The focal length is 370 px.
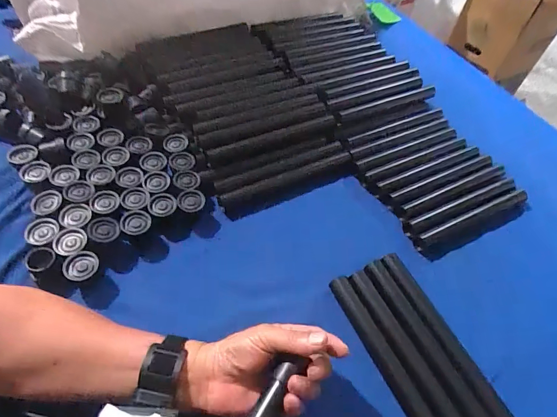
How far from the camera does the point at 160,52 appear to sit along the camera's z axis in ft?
1.996

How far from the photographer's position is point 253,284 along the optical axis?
1.496ft

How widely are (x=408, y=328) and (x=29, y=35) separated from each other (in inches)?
27.20

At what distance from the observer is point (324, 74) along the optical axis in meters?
0.671

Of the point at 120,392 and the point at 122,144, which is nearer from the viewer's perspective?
the point at 120,392

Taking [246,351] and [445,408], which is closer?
[246,351]

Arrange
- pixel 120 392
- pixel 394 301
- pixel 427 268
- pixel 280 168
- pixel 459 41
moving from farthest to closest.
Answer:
1. pixel 459 41
2. pixel 280 168
3. pixel 427 268
4. pixel 394 301
5. pixel 120 392

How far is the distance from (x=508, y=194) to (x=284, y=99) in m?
0.397

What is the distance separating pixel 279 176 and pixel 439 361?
0.317 metres

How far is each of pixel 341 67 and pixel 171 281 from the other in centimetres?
50.1

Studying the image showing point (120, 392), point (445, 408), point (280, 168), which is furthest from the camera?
point (280, 168)

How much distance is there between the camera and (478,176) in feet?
1.997

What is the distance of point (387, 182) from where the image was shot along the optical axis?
57.3cm

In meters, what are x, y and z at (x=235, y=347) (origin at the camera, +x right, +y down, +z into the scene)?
(-0.040, 0.128, 0.339)

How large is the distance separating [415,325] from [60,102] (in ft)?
1.881

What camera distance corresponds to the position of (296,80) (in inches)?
25.02

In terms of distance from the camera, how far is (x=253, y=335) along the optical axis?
0.343m

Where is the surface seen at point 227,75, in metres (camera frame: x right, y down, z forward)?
(-0.087, -0.227, 0.626)

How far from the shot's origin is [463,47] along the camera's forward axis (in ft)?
6.147

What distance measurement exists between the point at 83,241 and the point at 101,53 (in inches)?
13.03

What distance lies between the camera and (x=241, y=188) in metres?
0.524

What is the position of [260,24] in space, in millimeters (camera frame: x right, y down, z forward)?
(-37, -373, 743)

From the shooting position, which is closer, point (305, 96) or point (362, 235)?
point (362, 235)
